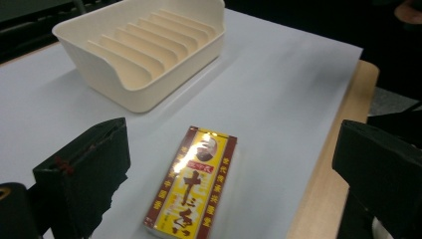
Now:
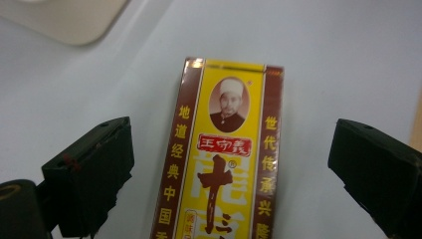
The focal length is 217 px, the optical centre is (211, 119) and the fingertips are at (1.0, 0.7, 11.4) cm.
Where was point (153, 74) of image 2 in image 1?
[171, 133]
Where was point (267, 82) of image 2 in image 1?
[228, 142]
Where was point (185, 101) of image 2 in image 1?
[185, 144]
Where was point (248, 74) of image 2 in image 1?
[219, 137]
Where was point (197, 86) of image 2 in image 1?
[192, 139]
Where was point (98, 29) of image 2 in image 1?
[148, 106]
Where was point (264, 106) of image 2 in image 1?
[224, 152]
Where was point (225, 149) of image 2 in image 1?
[200, 168]
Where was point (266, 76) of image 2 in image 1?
[228, 140]
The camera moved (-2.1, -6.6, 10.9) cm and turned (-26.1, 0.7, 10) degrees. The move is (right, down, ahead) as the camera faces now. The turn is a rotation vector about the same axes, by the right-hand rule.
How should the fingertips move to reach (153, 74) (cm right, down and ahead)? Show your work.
Same point in image 1: (171, 133)
Lens distortion: small
Without the rotation = (171, 133) rotated by (26.1, -0.7, -10) degrees = (159, 38)
Parallax in y = 38 − 74 = -36 px
Pixels from centre = 38 − 119 = -81 px
Depth = (focal length × move down − pixels from centre × move ahead) ÷ parallax = (217 × (-6.6) − (-81) × 10.9) ÷ (-36) = (-1432.2 − (-882.9)) ÷ (-36) = -549.3 ÷ (-36) = 15.3 cm
Right of the camera = (x − centre x) × depth ÷ focal length = (153 − 211) × 15.3 ÷ 217 = -4.1 cm
Down from the camera = (y − centre y) × depth ÷ focal length = (74 − 119) × 15.3 ÷ 217 = -3.2 cm
From the fingertips = (right, down, depth) − fingertips = (-4.1, -3.2, 15.3) − (1.0, 0.7, 11.4) = (-5.1, -3.9, 3.9) cm
Between the fingers? no
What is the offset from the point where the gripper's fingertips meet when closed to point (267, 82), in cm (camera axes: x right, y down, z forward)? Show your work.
Same point in image 1: (228, 142)
Lens distortion: small
Without the rotation = (228, 142) rotated by (26.1, -0.7, -10) degrees = (221, 37)
Parallax in x = 221 − 267 = -46 px
Pixels from centre = 221 − 211 = 10 px
Depth = (focal length × move right − pixels from centre × move ahead) ÷ parallax = (217 × (-2.1) − 10 × 10.9) ÷ (-46) = (-455.7 − 109) ÷ (-46) = -564.7 ÷ (-46) = 12.3 cm
Right of the camera = (x − centre x) × depth ÷ focal length = (267 − 211) × 12.3 ÷ 217 = 3.2 cm
Down from the camera = (y − centre y) × depth ÷ focal length = (82 − 119) × 12.3 ÷ 217 = -2.1 cm
From the fingertips = (right, down, depth) − fingertips = (3.2, -2.1, 12.3) − (1.0, 0.7, 11.4) = (2.2, -2.8, 0.9) cm
Between the fingers? no
